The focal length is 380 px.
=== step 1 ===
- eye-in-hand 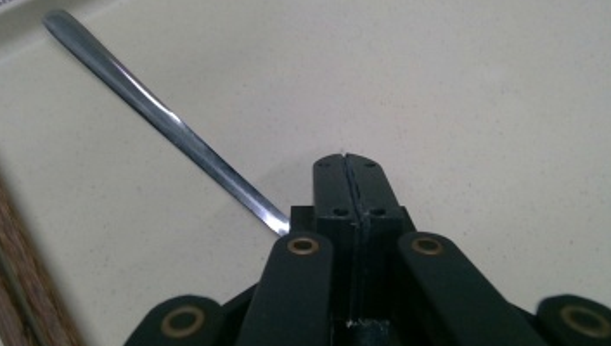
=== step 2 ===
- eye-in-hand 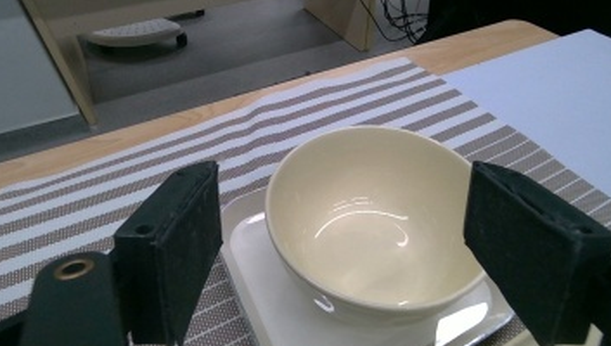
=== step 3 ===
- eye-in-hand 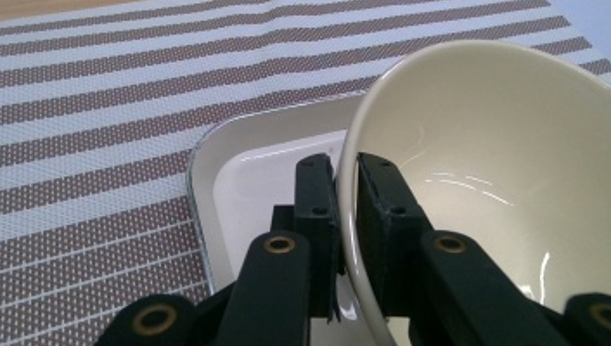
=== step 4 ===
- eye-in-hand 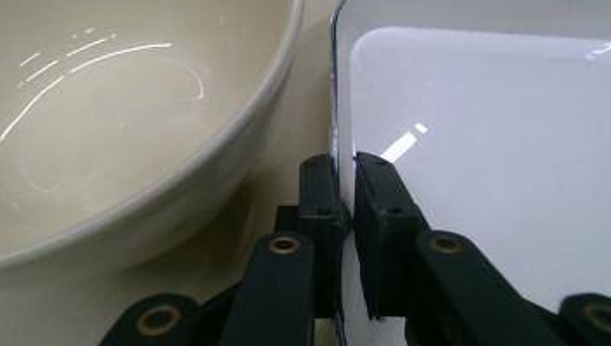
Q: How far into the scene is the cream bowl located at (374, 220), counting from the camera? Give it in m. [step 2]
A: 0.256 m
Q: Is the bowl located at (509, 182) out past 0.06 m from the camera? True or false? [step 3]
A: True
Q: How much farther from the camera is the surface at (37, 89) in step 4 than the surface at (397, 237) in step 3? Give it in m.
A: 0.070 m
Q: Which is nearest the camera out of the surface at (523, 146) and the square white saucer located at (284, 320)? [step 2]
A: The square white saucer located at (284, 320)
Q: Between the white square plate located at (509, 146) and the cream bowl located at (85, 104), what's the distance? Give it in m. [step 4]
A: 0.155 m
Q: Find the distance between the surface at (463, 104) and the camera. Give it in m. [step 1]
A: 0.129 m
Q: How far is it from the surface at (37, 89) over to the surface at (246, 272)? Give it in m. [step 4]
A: 0.132 m
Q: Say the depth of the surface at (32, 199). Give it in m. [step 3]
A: 0.147 m
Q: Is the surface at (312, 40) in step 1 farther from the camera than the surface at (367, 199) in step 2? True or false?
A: False
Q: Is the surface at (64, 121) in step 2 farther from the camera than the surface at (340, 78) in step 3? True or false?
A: True
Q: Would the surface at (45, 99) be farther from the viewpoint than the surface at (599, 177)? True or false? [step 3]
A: True
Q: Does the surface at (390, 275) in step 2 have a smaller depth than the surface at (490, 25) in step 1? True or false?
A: False
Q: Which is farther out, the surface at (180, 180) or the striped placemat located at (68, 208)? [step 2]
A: The striped placemat located at (68, 208)
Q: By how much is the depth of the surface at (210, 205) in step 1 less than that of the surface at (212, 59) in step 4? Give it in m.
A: 0.041 m
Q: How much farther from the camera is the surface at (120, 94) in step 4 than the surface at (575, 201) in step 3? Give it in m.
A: 0.021 m
